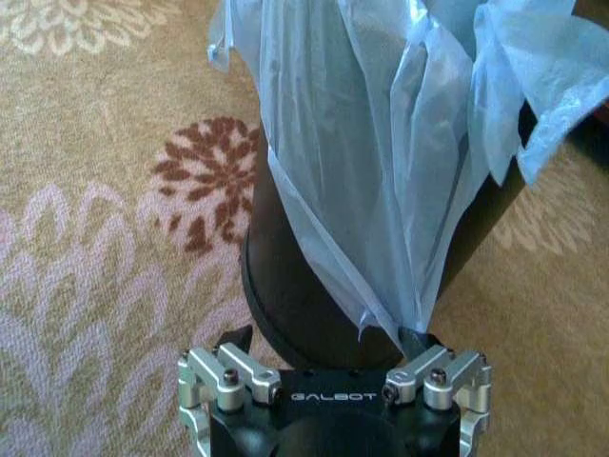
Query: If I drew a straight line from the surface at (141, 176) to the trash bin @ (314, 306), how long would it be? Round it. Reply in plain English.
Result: As the crow flies, the surface at (141, 176) to the trash bin @ (314, 306) is 11 inches.
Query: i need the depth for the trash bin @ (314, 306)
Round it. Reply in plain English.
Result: From the lens, the trash bin @ (314, 306) is about 11 inches away.
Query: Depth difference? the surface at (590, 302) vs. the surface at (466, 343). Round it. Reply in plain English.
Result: Subtracting the depth of the surface at (466, 343) from that of the surface at (590, 302) gives 3 inches.
